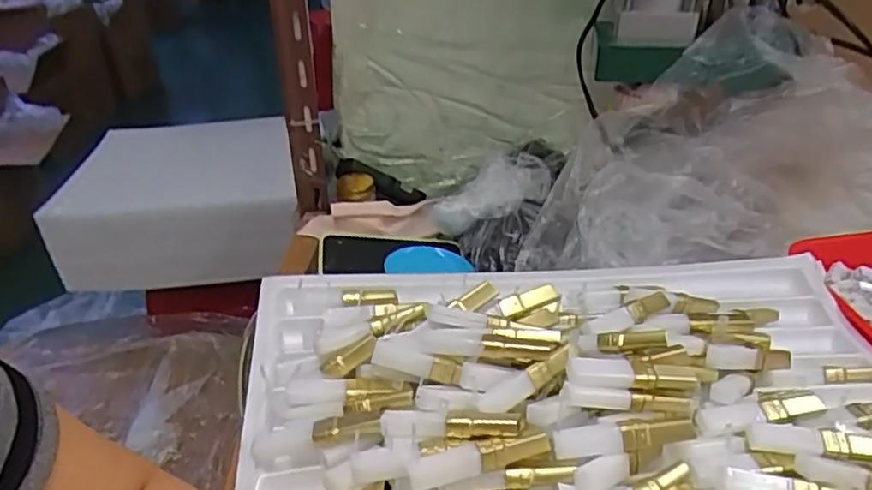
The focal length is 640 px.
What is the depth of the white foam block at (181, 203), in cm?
105.2
